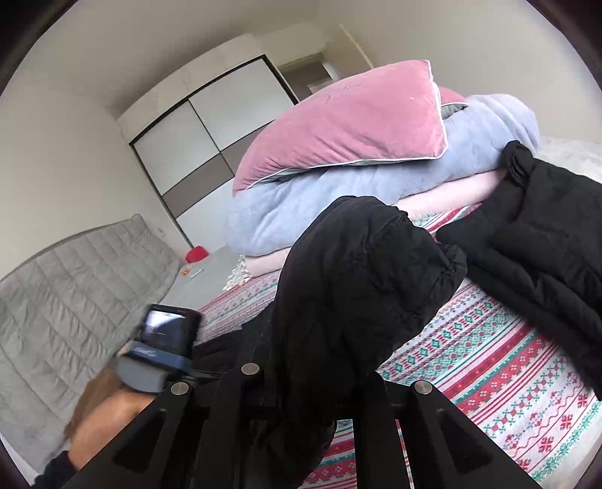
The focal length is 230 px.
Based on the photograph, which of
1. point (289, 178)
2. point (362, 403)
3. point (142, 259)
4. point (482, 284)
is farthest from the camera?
point (142, 259)

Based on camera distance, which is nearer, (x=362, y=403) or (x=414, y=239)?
(x=362, y=403)

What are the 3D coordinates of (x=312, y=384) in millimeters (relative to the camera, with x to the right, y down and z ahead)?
(4, 46, 79)

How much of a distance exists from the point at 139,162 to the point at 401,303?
271.4cm

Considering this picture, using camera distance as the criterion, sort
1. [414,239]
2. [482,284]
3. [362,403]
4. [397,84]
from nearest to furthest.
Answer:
[362,403] < [414,239] < [482,284] < [397,84]

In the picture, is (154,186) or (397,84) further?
(154,186)

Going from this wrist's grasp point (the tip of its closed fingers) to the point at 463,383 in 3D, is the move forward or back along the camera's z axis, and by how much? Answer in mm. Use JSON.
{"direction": "forward", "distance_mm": 52}

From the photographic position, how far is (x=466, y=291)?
28.3 cm

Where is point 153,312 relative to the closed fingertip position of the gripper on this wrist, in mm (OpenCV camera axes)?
(-194, 29, 129)

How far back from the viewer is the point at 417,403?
0.06 metres

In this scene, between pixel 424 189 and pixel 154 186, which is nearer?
pixel 424 189

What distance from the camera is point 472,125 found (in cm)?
33.2

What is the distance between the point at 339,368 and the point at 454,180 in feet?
1.70

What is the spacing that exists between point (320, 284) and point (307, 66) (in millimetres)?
3416

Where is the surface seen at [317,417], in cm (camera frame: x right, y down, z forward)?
(0.7, 6.3, 7.9)

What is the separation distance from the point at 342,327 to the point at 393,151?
17.16 inches

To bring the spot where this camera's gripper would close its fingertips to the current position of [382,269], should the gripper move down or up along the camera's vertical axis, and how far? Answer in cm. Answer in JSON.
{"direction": "up", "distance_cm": 3.4}

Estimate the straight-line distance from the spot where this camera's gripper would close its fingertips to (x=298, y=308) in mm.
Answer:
45

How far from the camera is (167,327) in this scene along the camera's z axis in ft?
0.77

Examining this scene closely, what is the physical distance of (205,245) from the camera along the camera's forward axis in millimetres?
2335

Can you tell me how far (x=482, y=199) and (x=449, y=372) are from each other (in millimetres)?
387

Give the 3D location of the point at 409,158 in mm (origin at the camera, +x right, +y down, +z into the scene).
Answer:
(215, -204, 392)

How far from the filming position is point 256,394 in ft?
0.24

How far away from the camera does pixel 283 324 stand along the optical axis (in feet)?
0.29

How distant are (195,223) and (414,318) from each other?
2.46 metres

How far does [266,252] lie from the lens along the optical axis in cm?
68.9

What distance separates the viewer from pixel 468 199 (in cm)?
39.8
